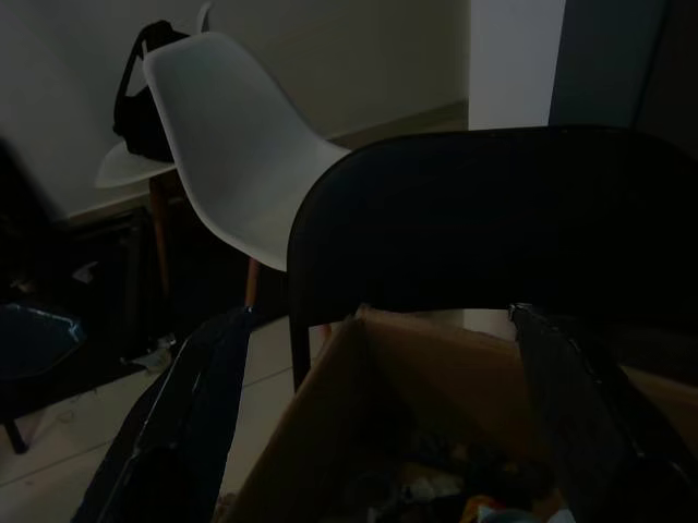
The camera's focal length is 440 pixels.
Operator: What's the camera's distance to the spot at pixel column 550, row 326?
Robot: 92 mm.
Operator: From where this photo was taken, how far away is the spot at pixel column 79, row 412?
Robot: 1058 mm.
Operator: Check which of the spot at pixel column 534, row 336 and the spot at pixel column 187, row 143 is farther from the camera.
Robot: The spot at pixel column 187, row 143.
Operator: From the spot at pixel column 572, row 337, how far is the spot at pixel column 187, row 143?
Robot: 906 mm.
